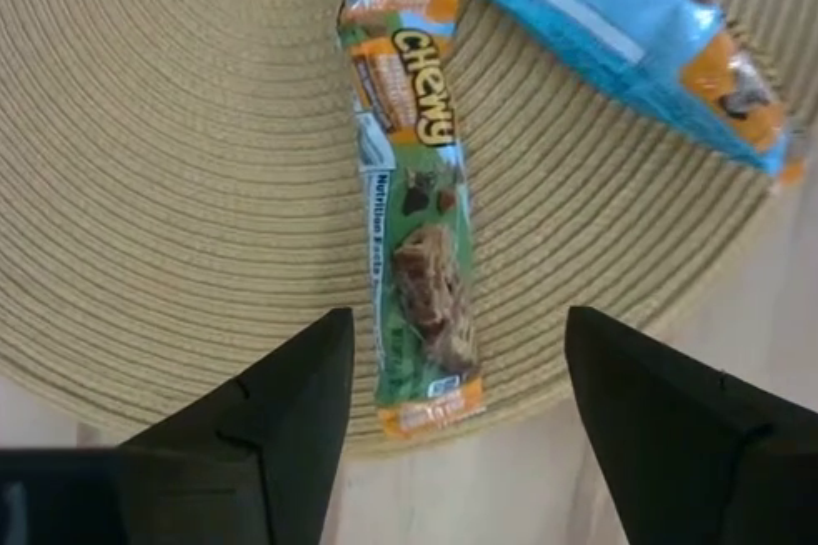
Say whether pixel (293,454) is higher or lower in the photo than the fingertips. Lower.
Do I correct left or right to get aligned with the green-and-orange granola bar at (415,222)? Left.
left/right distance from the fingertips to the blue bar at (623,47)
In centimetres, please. Right: 4.3 centimetres.
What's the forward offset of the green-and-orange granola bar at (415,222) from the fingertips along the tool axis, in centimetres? 4.9 centimetres.
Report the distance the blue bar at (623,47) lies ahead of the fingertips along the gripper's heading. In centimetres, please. 5.4 centimetres.
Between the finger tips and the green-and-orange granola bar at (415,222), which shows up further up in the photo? The green-and-orange granola bar at (415,222).
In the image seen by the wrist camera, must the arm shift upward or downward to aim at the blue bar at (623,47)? Up.
